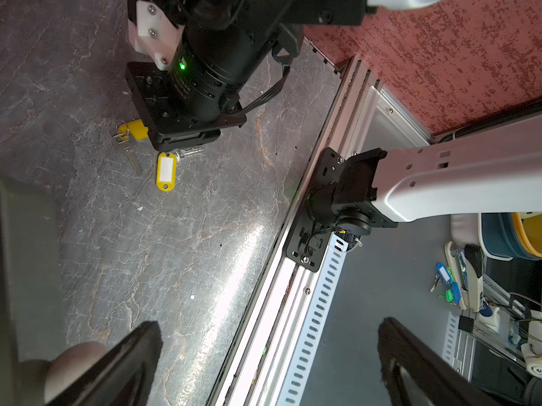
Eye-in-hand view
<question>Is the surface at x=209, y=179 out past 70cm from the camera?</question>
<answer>No.</answer>
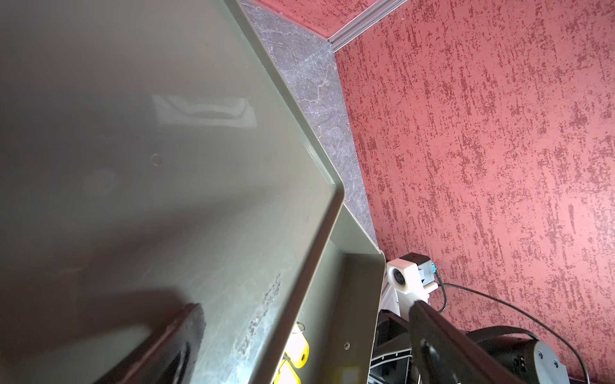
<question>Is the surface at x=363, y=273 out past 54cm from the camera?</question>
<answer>No.</answer>
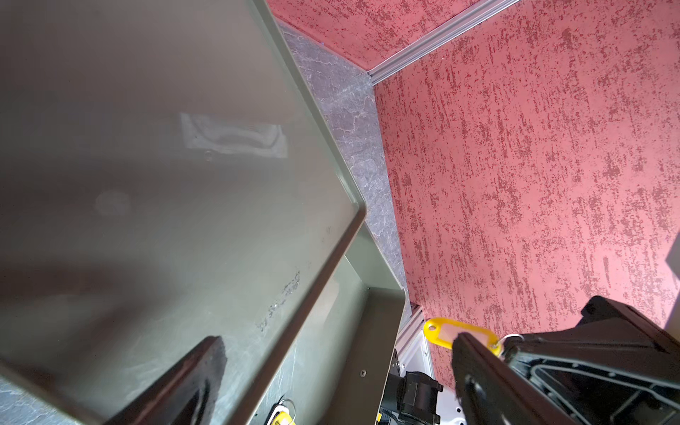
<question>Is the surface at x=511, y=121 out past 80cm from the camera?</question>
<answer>No.</answer>
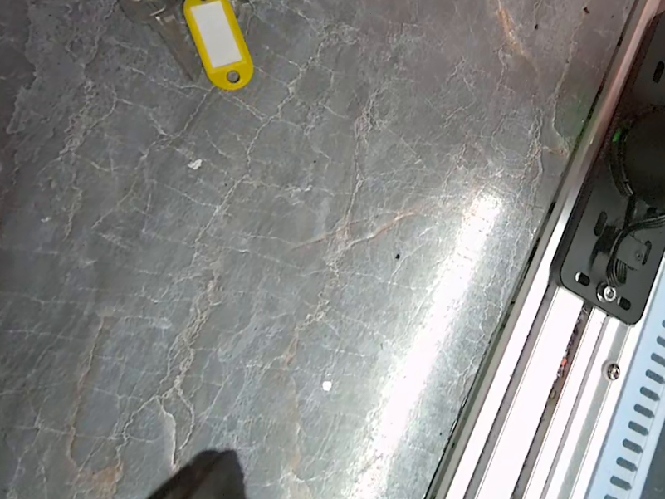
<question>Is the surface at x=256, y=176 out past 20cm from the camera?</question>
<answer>Yes.</answer>
